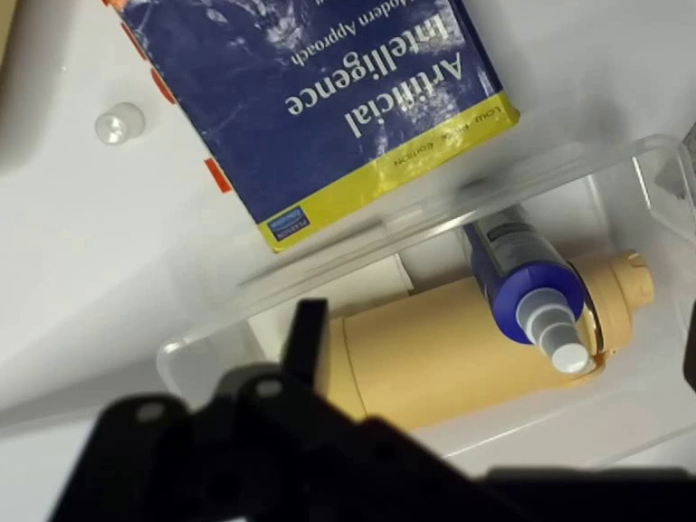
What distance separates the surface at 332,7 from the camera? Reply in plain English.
Its depth is about 15.4 inches.
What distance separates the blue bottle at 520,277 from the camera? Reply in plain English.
Its depth is about 13.3 inches.
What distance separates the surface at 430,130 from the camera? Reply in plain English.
Its depth is about 16.4 inches.
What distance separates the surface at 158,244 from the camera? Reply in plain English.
Its depth is about 19.4 inches.
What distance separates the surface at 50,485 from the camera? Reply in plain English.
Its depth is about 18.5 inches.
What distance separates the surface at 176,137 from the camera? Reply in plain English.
Its depth is about 18.2 inches.
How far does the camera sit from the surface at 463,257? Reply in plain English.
Approximately 19.0 inches.
